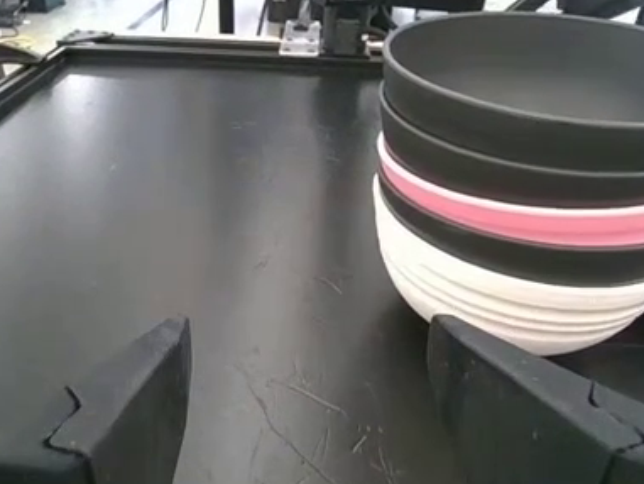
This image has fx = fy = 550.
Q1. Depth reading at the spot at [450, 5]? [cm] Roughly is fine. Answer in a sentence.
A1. It's about 103 centimetres away.

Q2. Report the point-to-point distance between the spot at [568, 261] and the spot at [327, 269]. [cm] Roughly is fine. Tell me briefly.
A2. 17 centimetres or so.

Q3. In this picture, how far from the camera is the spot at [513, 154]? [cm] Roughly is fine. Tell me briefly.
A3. Around 20 centimetres.

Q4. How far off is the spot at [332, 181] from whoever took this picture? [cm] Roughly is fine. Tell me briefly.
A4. About 46 centimetres from the camera.

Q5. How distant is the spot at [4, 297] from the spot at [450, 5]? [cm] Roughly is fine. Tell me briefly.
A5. Approximately 96 centimetres.

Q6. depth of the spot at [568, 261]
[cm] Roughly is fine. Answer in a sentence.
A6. The depth is 22 centimetres.

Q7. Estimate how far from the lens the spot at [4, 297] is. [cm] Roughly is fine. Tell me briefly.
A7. Maybe 31 centimetres.

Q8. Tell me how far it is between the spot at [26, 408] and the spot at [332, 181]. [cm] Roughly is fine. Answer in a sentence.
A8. My estimate is 29 centimetres.

